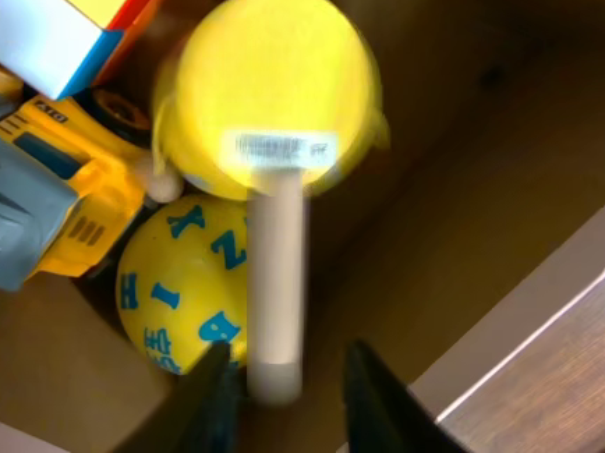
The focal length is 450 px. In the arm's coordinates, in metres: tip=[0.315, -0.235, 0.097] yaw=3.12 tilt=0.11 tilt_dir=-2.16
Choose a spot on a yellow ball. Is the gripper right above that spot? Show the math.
Yellow ball: pixel (181, 292)
Spot straight below the gripper: (276, 196)
Offset right in the image ≈ -0.030 m
Offset up in the image ≈ -0.009 m
Image right, in the arm's axes = (cos(yaw), sin(yaw)) = (cos(3.12), sin(3.12)) = (-1.000, 0.022)
Image up, in the arm's axes = (-sin(yaw), cos(yaw)) = (-0.022, -1.000)
Move = offset right × image right + offset up × image up = -0.030 × (-1.000, 0.022) + (-0.009) × (-0.022, -1.000) = (0.030, 0.008) m
New position = tip + move = (0.315, -0.235) + (0.030, 0.008) = (0.345, -0.227) m
Length of the move = √(0.030² + 0.008²) = 0.031 m
Lined up (within 0.02 m)? 0.031 ≥ 0.02, so no
